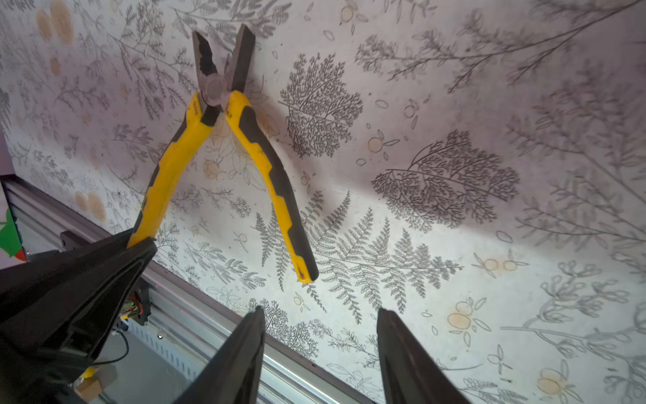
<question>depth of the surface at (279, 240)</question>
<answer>Maybe 197 millimetres.</answer>
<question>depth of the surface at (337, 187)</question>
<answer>Maybe 162 millimetres.</answer>
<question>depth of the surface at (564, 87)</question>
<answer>Maybe 104 millimetres.</answer>
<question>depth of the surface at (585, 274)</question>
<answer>Maybe 118 millimetres.</answer>
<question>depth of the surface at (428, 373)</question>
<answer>Maybe 64 millimetres.</answer>
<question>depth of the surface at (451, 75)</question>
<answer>Maybe 120 millimetres.</answer>
